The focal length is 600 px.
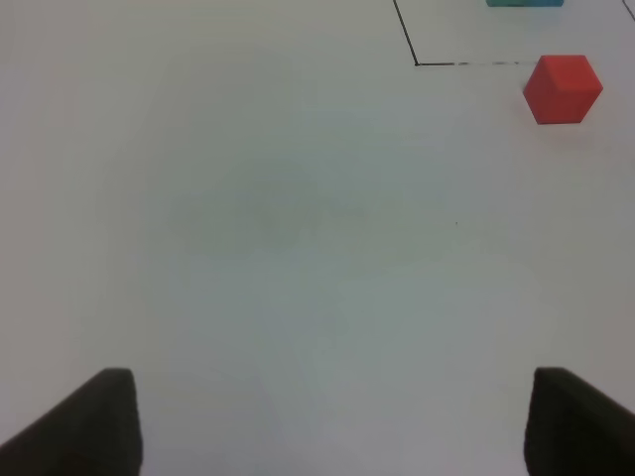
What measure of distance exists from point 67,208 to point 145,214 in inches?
2.01

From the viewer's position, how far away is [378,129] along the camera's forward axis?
1.598ft

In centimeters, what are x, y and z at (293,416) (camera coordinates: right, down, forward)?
(-1.7, 10.0, 34.5)

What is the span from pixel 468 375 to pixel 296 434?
0.369 feet

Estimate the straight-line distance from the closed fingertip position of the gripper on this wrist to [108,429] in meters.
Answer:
0.045

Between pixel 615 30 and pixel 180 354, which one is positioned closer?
pixel 180 354

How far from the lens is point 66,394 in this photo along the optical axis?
0.340 meters

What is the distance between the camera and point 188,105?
0.479 meters

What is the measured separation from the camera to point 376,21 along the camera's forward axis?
0.566 m

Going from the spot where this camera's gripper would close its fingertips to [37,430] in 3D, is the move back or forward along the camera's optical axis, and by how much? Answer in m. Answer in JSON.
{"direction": "back", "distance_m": 0.030}

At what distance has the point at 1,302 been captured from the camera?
0.367m

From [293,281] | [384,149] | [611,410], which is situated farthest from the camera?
[384,149]

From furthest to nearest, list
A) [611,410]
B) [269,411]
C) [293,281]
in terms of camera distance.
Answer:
[293,281] > [269,411] > [611,410]

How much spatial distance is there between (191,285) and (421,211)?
0.570 ft

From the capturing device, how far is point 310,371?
362 mm

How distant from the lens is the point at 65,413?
99 mm

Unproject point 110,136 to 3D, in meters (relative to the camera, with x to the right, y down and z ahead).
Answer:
(-0.158, -0.079, 0.452)

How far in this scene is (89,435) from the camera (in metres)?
0.098

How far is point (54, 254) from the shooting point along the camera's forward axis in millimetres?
390

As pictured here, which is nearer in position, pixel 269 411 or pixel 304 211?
pixel 269 411

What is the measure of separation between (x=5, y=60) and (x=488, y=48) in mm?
415

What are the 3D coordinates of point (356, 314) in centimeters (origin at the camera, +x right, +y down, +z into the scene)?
(2.2, 4.7, 38.8)

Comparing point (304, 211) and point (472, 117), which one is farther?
point (472, 117)

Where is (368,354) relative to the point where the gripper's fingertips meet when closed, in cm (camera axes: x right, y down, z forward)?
(2.5, 4.0, 24.9)

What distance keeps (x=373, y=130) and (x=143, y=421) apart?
0.280 metres

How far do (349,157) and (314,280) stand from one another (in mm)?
116

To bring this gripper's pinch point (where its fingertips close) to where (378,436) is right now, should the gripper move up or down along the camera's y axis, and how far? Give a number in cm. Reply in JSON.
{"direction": "down", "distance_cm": 8.1}
